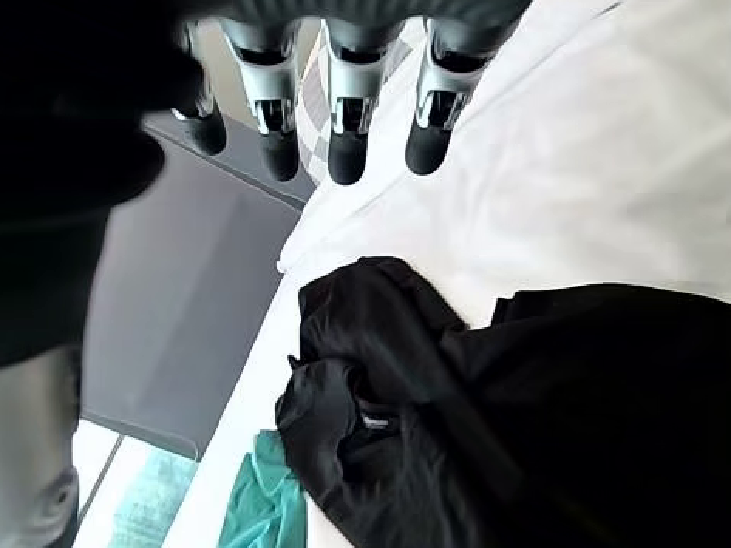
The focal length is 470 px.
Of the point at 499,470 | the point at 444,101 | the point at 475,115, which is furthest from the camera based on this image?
the point at 475,115

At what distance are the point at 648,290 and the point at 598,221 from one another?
0.244 feet

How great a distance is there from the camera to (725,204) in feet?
0.92

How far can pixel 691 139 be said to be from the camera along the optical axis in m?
0.31

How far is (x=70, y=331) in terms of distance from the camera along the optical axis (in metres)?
0.06

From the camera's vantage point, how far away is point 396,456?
1.200ft

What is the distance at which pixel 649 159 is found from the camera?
32.7 centimetres

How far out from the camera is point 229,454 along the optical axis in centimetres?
77.9

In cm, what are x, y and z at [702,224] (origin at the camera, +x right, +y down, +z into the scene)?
(18.8, -2.8, 28.3)

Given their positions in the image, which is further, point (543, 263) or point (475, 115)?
point (475, 115)

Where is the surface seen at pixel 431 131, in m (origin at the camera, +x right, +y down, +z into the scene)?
(0.021, -0.047, 0.158)

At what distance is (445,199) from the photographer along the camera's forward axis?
0.52m

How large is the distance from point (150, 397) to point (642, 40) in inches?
56.03

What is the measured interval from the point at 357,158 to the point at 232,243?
139.0 cm

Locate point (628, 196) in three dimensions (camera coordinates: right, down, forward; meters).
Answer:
(0.171, -0.051, 0.328)

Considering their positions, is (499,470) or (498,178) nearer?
(499,470)

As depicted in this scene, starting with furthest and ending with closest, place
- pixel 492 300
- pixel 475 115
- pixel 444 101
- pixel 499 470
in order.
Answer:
pixel 475 115 > pixel 492 300 > pixel 499 470 > pixel 444 101

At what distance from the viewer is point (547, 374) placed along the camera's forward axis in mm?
292

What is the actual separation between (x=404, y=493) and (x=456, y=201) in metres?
0.29

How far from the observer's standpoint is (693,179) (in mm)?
298

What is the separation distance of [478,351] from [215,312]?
1.26 m

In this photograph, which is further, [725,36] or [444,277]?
[444,277]

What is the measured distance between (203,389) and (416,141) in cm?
143.8
